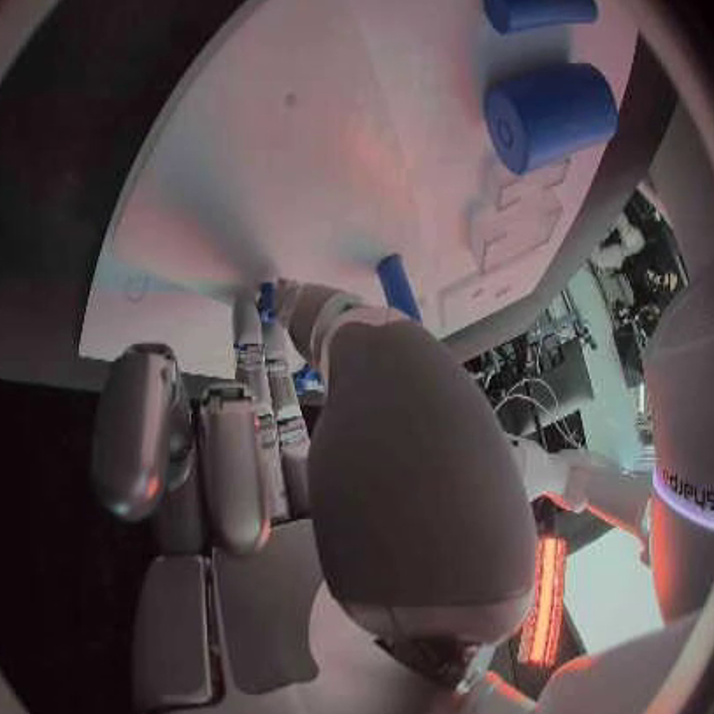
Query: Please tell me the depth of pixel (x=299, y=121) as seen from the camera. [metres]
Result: The camera is 0.070 m from pixel (x=299, y=121).
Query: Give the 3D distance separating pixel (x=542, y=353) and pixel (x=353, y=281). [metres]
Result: Looks like 1.579 m.
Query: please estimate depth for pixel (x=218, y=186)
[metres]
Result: Depth: 0.077 m.
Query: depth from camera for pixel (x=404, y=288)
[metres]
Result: 0.133 m or so.
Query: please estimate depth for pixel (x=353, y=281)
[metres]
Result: That's 0.167 m.
